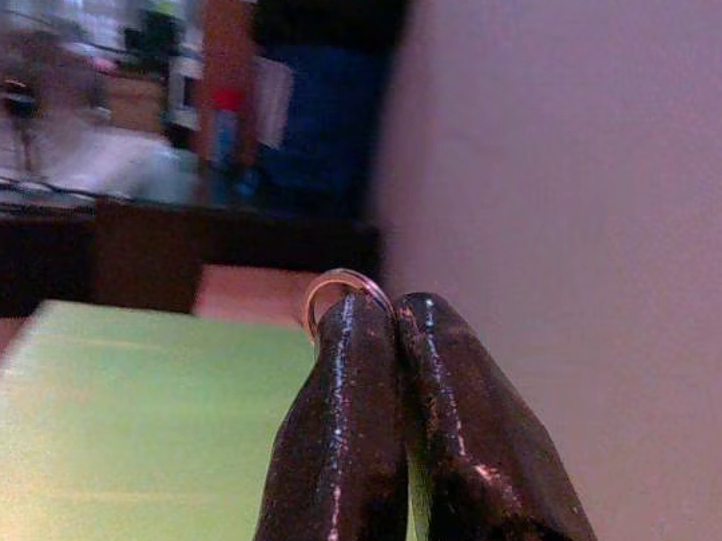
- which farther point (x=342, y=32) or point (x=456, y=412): point (x=342, y=32)
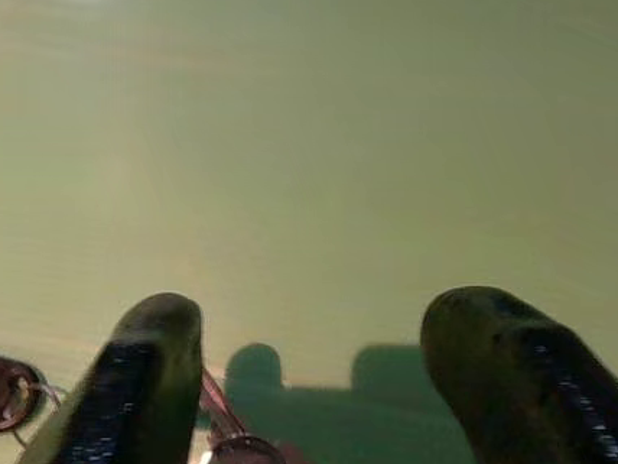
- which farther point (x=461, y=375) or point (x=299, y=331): point (x=299, y=331)
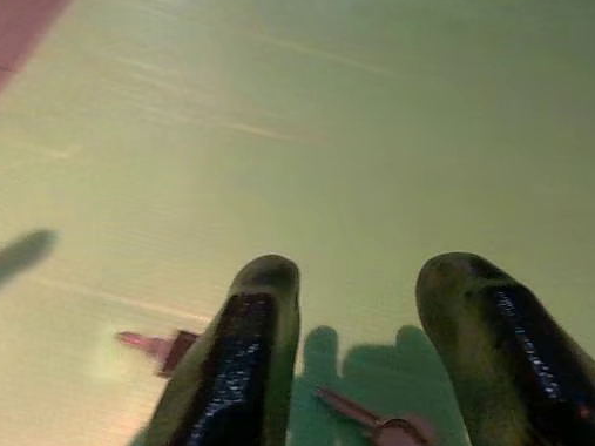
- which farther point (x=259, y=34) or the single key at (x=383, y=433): point (x=259, y=34)
